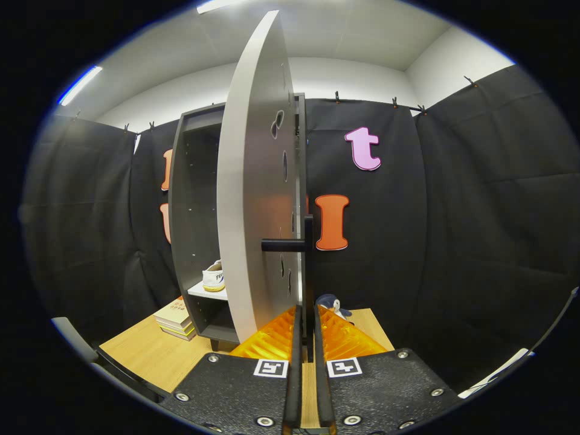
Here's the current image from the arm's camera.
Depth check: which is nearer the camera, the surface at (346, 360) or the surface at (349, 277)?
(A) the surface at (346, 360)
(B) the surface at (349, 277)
(A) the surface at (346, 360)
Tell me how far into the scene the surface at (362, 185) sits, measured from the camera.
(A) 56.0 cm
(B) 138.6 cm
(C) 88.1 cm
(C) 88.1 cm
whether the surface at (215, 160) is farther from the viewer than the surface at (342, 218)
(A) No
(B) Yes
(A) No
